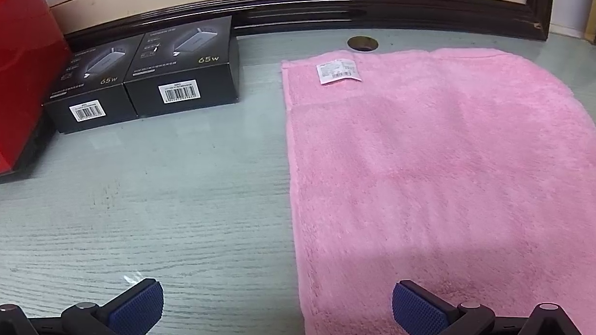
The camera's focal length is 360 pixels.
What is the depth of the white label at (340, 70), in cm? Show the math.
Physical span ≈ 4.0 cm
Edge pixels: (317, 73), (357, 69)
Apparent span = sqrt((357 - 317)^2 + (73 - 69)^2) = 40 px
Distance = focal length * physical span / apparent span = 360 * 4.0 / 40 = 36.0 cm
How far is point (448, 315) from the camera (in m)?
0.099
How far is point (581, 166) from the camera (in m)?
0.245
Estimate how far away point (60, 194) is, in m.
0.299
